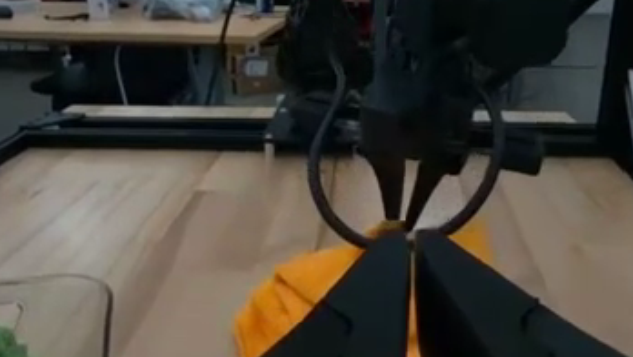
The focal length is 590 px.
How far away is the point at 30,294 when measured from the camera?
290 mm

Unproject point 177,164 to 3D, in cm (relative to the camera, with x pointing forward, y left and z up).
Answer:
(68.6, 15.7, 1.6)

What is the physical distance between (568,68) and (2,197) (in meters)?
3.612

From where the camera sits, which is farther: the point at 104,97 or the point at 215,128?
the point at 104,97

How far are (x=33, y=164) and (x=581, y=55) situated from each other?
12.071 feet

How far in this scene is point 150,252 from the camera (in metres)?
0.511

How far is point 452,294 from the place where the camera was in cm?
7.8

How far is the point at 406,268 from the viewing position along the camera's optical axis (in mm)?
86

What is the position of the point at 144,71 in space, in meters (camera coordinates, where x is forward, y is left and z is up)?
(2.261, 0.641, 0.401)

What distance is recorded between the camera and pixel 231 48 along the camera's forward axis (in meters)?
1.850

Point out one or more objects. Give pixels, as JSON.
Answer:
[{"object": "orange towel", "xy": [281, 319]}]

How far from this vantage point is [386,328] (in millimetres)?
67

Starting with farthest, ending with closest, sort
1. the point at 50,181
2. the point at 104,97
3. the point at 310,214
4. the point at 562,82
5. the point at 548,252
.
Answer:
the point at 562,82 > the point at 104,97 > the point at 50,181 > the point at 310,214 > the point at 548,252

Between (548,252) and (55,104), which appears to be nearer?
(548,252)

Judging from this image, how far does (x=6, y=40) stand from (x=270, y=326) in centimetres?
195.8

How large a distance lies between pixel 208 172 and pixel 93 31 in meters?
1.487

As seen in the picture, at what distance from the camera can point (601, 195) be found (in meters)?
0.582

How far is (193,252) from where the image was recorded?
0.509 m
